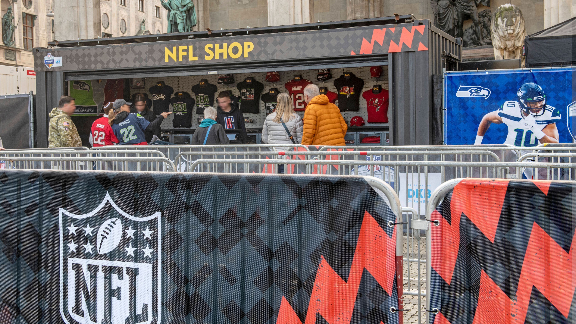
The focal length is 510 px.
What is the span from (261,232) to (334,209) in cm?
52

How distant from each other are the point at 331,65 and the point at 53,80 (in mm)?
7495

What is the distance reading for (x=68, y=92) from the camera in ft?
45.0

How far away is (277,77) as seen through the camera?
15.0m

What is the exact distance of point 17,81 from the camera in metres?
21.4

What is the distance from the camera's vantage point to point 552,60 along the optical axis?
35.2 feet

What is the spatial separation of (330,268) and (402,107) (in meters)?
8.00

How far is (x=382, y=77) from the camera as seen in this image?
14.3 meters

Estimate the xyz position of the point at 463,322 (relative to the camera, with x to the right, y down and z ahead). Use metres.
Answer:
(1.02, 0.93, 2.96)

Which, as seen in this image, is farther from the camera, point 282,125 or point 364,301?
point 282,125

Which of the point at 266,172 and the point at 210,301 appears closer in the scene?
the point at 210,301

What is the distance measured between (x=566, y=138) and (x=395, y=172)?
6.65m

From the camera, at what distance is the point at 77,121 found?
53.0ft

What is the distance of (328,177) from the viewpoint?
124 inches

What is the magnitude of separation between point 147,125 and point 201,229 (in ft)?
27.0

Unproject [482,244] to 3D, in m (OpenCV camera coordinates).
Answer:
(1.11, 0.47, 2.92)

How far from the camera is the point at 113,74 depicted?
42.9 ft

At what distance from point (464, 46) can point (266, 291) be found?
19123 mm

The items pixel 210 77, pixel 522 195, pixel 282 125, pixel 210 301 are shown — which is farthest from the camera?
pixel 210 77

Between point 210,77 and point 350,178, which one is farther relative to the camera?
point 210,77

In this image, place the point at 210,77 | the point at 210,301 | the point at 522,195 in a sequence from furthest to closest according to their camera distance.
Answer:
the point at 210,77 > the point at 210,301 > the point at 522,195

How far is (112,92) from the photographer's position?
54.1ft

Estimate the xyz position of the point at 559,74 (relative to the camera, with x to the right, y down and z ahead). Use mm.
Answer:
(5407, -1738, 10211)
